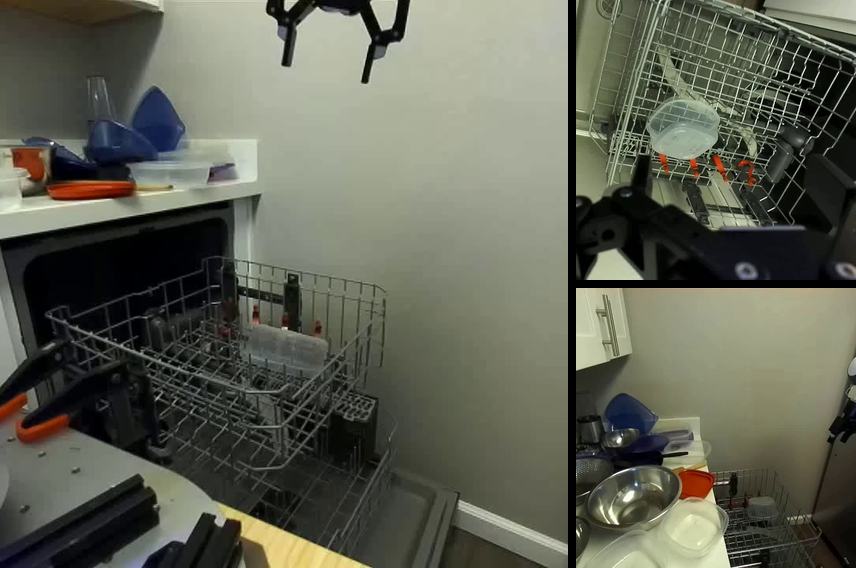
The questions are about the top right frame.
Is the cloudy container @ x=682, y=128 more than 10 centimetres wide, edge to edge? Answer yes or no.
yes
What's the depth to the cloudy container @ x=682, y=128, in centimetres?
62.5 centimetres
